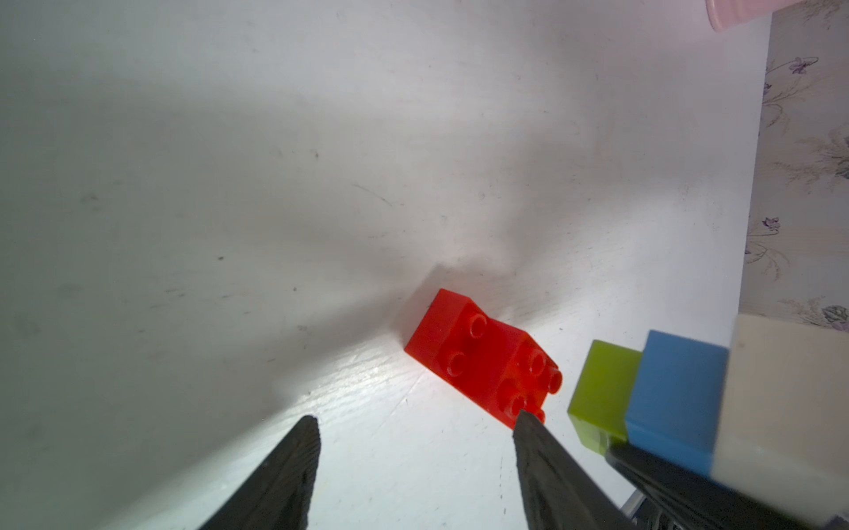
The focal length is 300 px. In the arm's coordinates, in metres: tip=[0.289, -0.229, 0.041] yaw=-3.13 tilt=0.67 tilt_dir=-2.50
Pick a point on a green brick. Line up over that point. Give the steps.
Green brick: pixel (601, 394)
Where the gripper would land: (378, 385)
Error right in the picture ≈ 0.071 m
Error up in the picture ≈ -0.001 m
Picture right, in the arm's axes = (cos(yaw), sin(yaw)) = (cos(-3.13), sin(-3.13)) = (-1.000, -0.012)
Picture up, in the arm's axes = (-sin(yaw), cos(yaw)) = (0.012, -1.000)
Move = error right * picture right + error up * picture up = 0.071 * (-1.000, -0.012) + (-0.001) * (0.012, -1.000) = (-0.071, 0.000) m
New position = tip + move = (0.289, -0.229) + (-0.071, 0.000) = (0.218, -0.229) m
Distance to move = sqrt((-0.071)^2 + 0.000^2) = 0.071 m
Lined up before moving (within 0.02 m)? 0.071 >= 0.02, so no
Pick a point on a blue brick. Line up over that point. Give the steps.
Blue brick: pixel (675, 399)
Where the gripper would land: (378, 385)
Error right in the picture ≈ 0.070 m
Error up in the picture ≈ 0.008 m (measured in the arm's xy plane; from this camera angle, the point appears below the landing spot)
Picture right, in the arm's axes = (cos(yaw), sin(yaw)) = (cos(-3.13), sin(-3.13)) = (-1.000, -0.012)
Picture up, in the arm's axes = (-sin(yaw), cos(yaw)) = (0.012, -1.000)
Move = error right * picture right + error up * picture up = 0.070 * (-1.000, -0.012) + 0.008 * (0.012, -1.000) = (-0.070, -0.009) m
New position = tip + move = (0.289, -0.229) + (-0.070, -0.009) = (0.219, -0.238) m
Distance to move = sqrt((-0.070)^2 + (-0.009)^2) = 0.071 m
Lined up before moving (within 0.02 m)? 0.071 >= 0.02, so no
